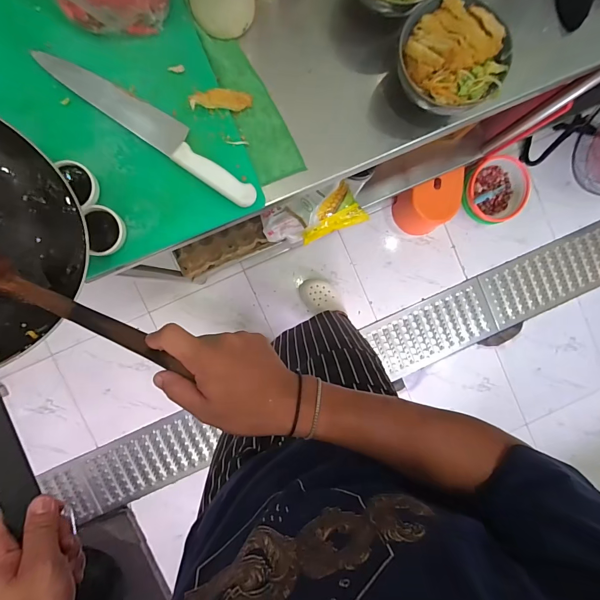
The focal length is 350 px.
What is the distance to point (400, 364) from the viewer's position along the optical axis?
4.409ft

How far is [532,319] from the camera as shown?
134.9cm

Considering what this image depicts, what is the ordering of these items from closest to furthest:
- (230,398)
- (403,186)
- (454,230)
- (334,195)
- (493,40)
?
(230,398) → (493,40) → (334,195) → (403,186) → (454,230)

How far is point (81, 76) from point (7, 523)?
0.554 metres

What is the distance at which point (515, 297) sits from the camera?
1.355 m

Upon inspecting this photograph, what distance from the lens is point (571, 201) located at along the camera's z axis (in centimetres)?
125.6

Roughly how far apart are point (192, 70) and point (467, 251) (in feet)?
3.735

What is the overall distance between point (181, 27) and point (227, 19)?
71mm

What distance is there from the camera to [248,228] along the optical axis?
3.136ft

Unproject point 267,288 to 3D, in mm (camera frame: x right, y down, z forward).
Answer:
(-122, -44, 1309)

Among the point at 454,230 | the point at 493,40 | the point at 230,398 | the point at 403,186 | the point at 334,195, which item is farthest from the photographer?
the point at 454,230

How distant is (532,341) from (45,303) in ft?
5.029

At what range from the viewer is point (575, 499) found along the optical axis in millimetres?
255

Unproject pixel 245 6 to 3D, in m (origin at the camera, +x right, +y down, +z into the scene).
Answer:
(-0.078, -0.418, 0.493)

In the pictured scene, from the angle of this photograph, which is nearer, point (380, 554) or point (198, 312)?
point (380, 554)

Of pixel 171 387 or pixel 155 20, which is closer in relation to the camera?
pixel 171 387

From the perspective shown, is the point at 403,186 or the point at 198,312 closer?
the point at 403,186

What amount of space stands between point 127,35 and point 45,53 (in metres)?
0.117

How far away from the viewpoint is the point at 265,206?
0.546 m

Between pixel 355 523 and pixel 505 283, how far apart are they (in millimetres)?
1331

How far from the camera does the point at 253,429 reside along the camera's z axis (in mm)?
297

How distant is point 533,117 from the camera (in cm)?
92.7

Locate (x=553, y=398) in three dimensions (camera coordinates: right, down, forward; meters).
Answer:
(0.993, 0.388, 1.360)
